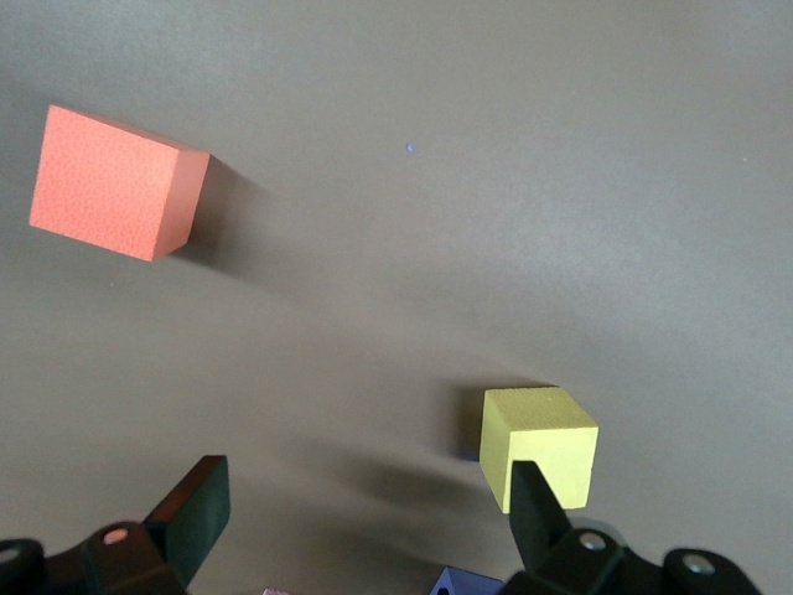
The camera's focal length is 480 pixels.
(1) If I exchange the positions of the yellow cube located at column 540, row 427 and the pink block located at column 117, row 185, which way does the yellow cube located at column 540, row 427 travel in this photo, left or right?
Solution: Left.
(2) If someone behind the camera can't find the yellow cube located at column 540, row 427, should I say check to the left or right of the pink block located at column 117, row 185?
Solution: Right.
